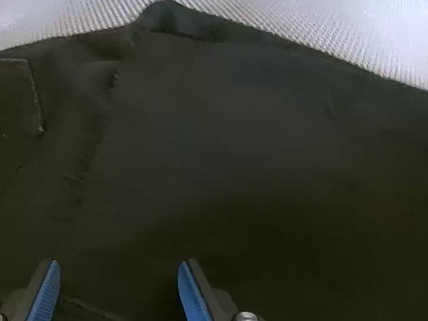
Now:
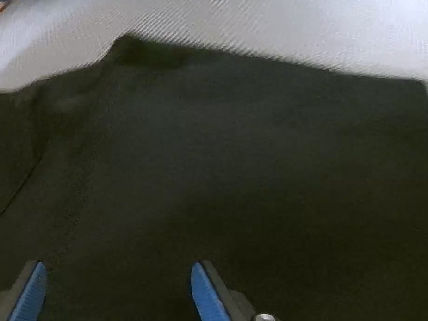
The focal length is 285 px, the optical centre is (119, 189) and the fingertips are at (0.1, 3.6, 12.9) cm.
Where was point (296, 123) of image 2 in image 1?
[325, 121]
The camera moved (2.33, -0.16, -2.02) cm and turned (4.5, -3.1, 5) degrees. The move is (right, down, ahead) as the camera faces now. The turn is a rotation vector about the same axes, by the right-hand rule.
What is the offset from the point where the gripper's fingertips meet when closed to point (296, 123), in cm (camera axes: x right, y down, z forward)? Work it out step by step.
In image 1: (325, 121)
Lens distortion: too large to triangulate
Estimated depth ≈ 14.8 cm
Right of the camera ≈ 11.0 cm
Down from the camera ≈ -4.1 cm
Offset = (right, down, depth) - fingertips = (11.0, -4.1, 14.8) - (0.1, 3.6, 12.9) = (10.9, -7.7, 1.9) cm
Between the fingers? no
